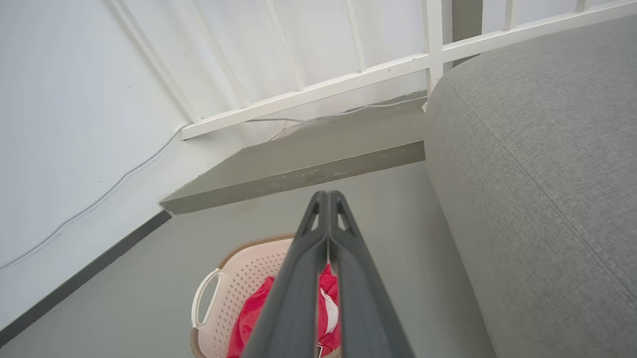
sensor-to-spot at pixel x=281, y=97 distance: 79.1 cm
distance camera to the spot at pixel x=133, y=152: 81.0 cm
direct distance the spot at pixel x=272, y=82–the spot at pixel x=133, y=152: 53.2 cm
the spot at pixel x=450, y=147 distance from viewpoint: 36.2 cm
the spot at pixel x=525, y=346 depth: 21.3 cm
